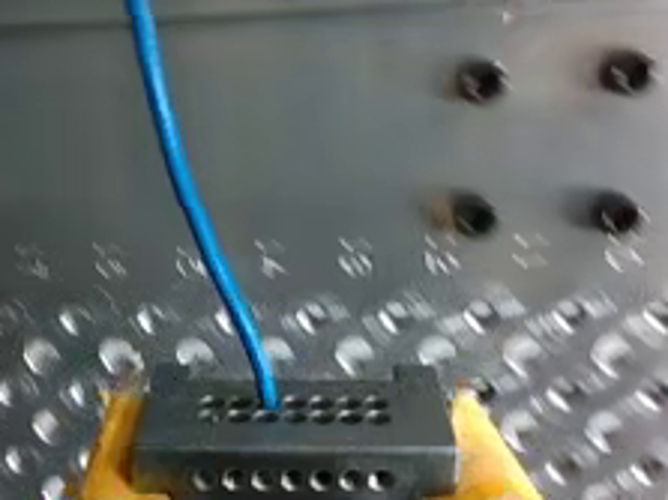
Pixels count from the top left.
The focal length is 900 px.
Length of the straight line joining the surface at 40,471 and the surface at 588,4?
17.4 cm.

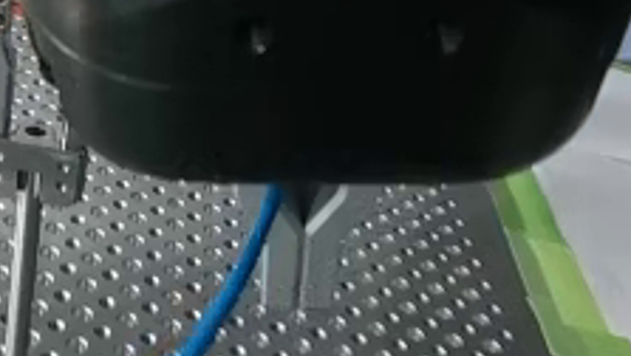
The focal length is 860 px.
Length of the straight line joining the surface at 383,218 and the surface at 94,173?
16.8 cm.

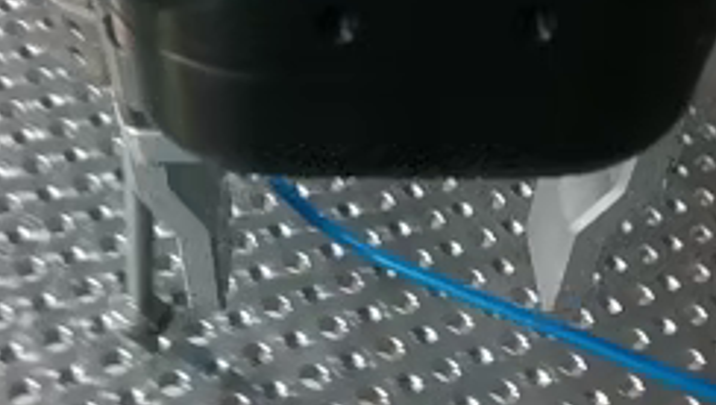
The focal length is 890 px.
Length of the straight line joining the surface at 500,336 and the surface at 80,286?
14.3 cm.

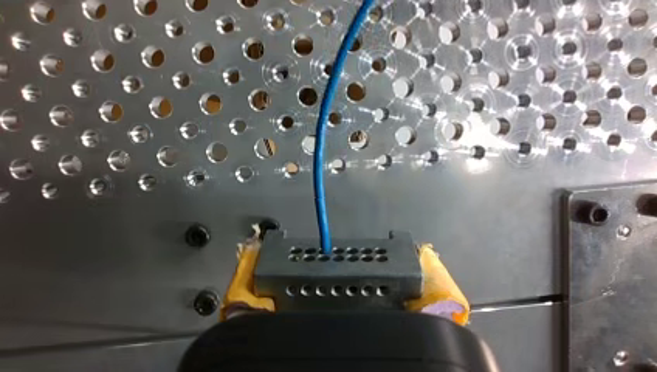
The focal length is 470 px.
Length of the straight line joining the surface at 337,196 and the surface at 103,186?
9.8 cm.

